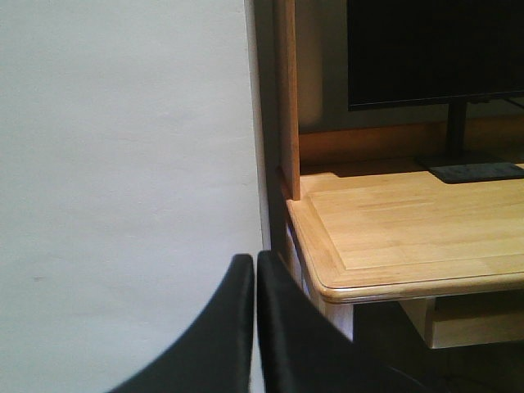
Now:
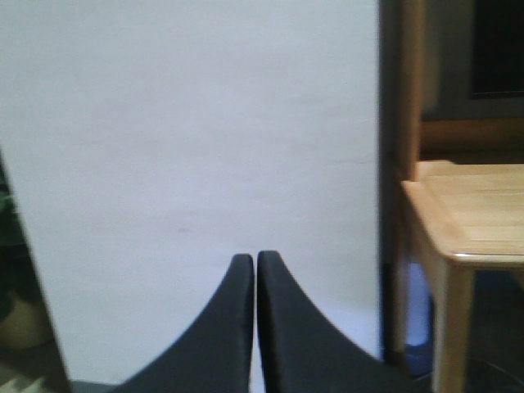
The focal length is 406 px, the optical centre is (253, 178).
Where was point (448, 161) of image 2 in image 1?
[332, 174]
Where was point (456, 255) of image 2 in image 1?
[332, 290]
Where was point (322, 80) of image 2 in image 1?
[191, 96]
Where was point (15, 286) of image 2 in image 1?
out of view
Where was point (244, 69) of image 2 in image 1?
[98, 84]
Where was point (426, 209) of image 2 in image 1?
[306, 233]
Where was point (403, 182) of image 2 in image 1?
[288, 202]
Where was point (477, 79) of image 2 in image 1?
[352, 90]
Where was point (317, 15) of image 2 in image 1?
[177, 23]
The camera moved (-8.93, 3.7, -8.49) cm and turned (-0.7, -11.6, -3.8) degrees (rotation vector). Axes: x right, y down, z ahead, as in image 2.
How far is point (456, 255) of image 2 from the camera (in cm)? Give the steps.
In image 1: (332, 290)
Lens distortion: small
Without the rotation = (332, 290) rotated by (0.7, 11.6, 3.8) degrees = (413, 299)
Shift in y = 299 − 255 = 44 px
Pixels from centre = 299 − 178 = 121 px
Depth = (focal length × move down − pixels from centre × move ahead) / shift = (406 × 3.7 − 121 × (-8.49)) / 44 = (1502.2 − (-1027.29)) / 44 = 2529.49 / 44 = 57.5 cm
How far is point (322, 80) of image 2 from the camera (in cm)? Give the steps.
In image 1: (191, 96)
Lens distortion: small
Without the rotation = (191, 96) rotated by (0.7, 11.6, 3.8) degrees = (279, 90)
Shift in x = 279 − 322 = -43 px
Pixels from centre = 279 − 253 = 26 px
Depth = (focal length × move right − pixels from centre × move ahead) / shift = (406 × (-8.93) − 26 × (-8.49)) / (-43) = (-3625.58 − (-220.74)) / (-43) = -3404.84 / (-43) = 79.2 cm
